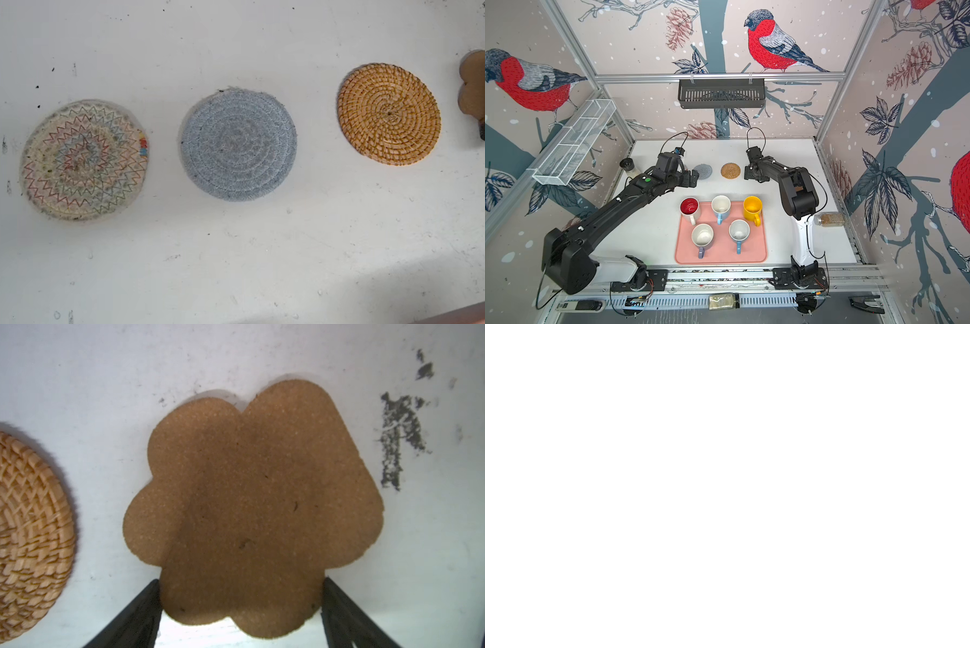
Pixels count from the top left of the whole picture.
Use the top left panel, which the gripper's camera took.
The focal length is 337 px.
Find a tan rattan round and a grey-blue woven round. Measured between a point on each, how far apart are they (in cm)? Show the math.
Tan rattan round: at (389, 115), depth: about 34.2 cm
Grey-blue woven round: at (238, 143), depth: about 31.2 cm
Offset across the image: about 15.3 cm
Depth offset = 34.2 - 31.2 = 3.0 cm
Straight-line distance = sqrt(offset across the image^2 + depth offset^2) = sqrt(15.3^2 + 3.0^2) = 15.6 cm
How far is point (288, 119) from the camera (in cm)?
32.6
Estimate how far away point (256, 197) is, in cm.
30.2
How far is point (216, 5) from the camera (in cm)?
36.7
